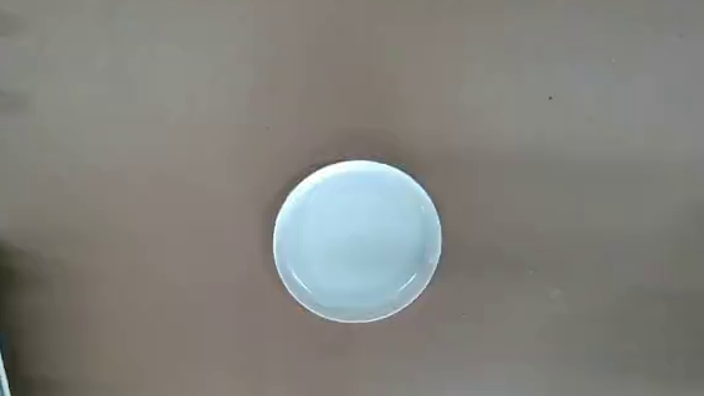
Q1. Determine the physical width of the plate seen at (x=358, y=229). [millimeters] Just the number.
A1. 187

